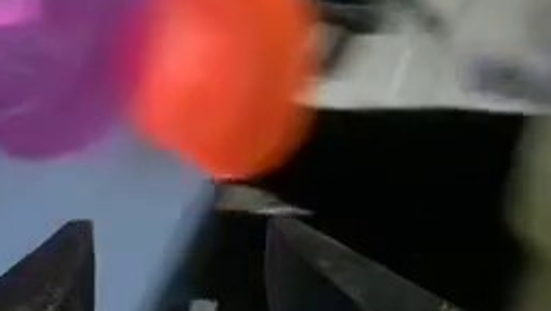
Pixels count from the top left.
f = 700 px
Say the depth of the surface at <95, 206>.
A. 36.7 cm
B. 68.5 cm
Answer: A
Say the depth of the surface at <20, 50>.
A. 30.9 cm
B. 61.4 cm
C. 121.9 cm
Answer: A
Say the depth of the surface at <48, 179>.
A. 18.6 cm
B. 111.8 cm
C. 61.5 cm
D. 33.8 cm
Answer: D
